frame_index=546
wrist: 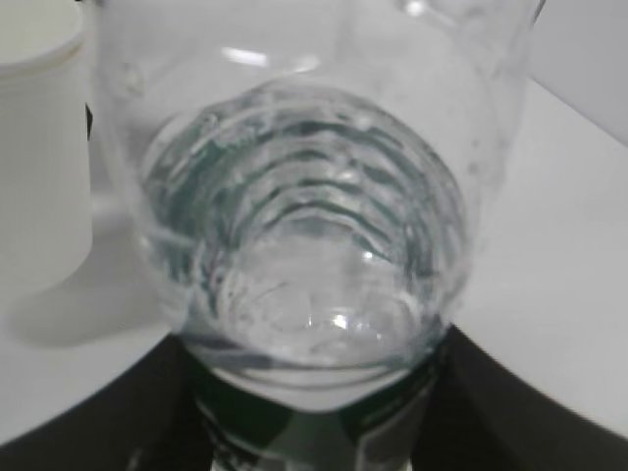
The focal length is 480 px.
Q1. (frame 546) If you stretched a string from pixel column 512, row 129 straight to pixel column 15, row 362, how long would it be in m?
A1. 0.370

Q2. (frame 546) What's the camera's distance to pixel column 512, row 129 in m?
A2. 0.396

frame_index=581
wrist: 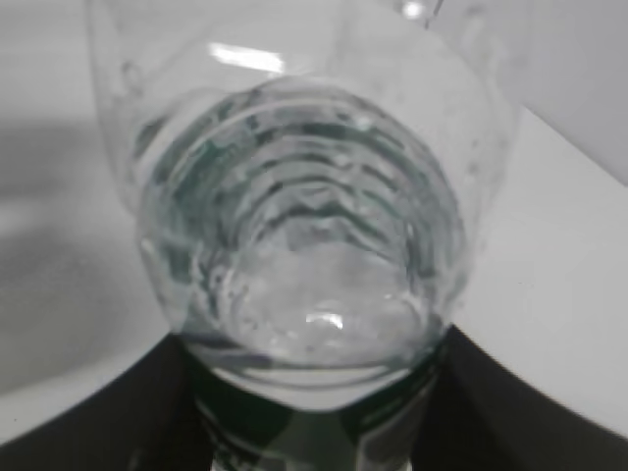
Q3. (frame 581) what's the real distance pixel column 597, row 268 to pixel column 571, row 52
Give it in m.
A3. 0.205

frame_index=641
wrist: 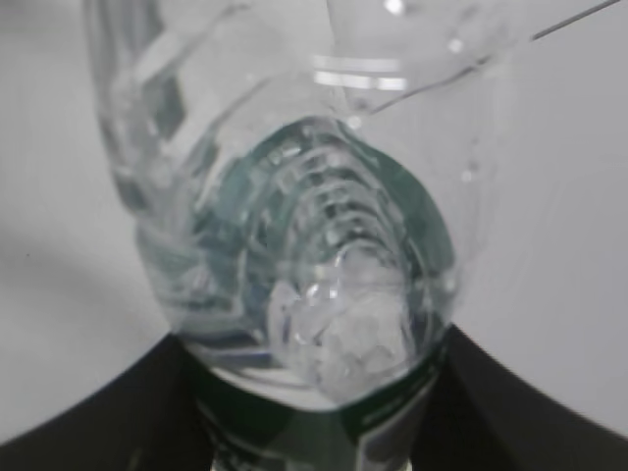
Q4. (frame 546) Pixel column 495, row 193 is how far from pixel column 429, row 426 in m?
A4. 0.277

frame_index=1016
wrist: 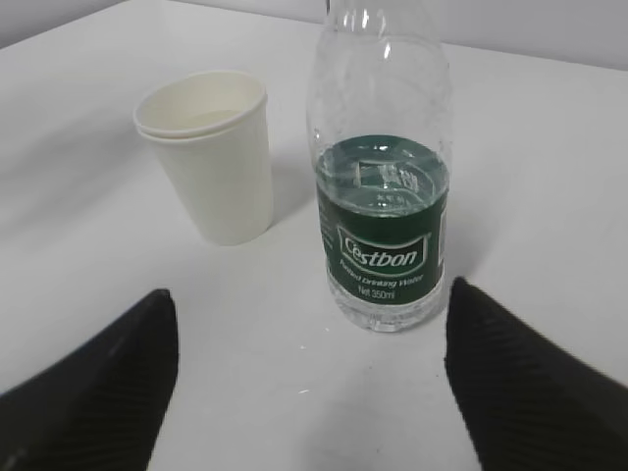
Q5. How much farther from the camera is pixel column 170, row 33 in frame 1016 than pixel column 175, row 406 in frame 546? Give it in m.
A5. 0.600

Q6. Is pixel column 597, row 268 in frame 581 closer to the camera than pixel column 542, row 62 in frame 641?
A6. yes

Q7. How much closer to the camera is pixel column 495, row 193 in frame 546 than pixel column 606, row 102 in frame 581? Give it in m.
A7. 0.065

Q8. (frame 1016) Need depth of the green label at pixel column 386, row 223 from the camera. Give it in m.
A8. 0.191

